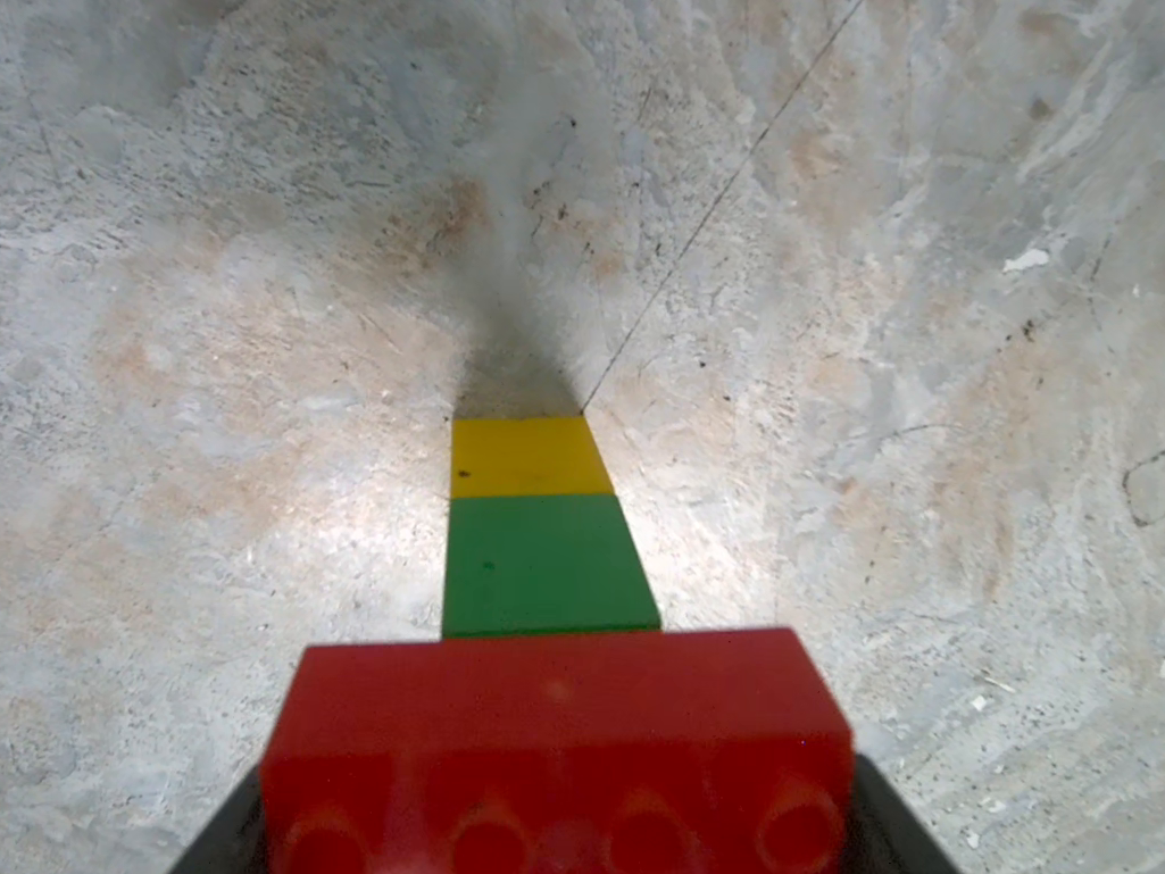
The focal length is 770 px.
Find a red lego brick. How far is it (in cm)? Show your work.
Pixel: (547, 809)
Edge pixels: (270, 837), (845, 808)
Span in pixels = sqrt((845 - 270)^2 + (837 - 808)^2) = 576 px
Physical span: about 6.1 cm
Depth = focal length * physical span / span in pixels = 770 * 6.1 / 576 = 8.2 cm
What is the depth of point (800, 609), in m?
0.206
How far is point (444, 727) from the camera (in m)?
0.084
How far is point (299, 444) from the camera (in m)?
0.178
